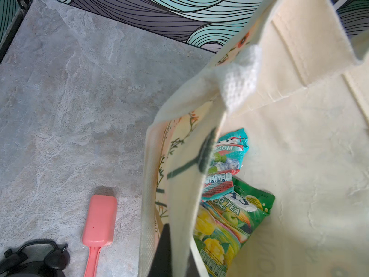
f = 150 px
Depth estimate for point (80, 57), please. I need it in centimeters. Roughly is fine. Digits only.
36
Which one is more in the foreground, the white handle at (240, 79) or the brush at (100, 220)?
white handle
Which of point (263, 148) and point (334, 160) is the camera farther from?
point (263, 148)
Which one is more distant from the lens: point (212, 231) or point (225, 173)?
point (225, 173)
